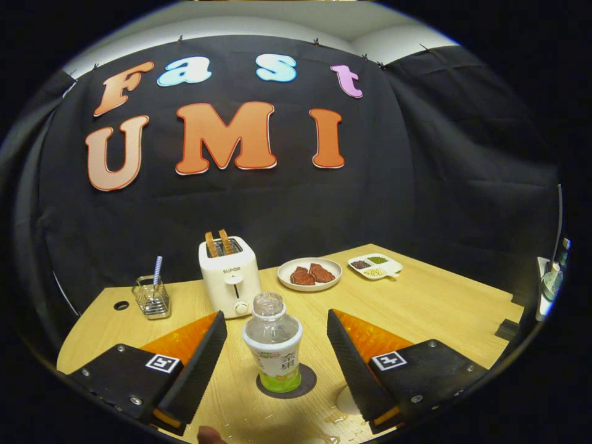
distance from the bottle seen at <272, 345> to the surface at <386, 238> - 954 millimetres.
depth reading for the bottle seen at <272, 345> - 125 millimetres.
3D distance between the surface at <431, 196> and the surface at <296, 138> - 758 millimetres.
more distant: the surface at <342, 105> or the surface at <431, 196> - The surface at <431, 196>.
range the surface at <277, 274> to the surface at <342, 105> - 836 millimetres.
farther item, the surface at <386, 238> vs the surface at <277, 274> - The surface at <386, 238>.
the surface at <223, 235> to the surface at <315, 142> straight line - 535 millimetres.
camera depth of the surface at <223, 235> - 425 millimetres.
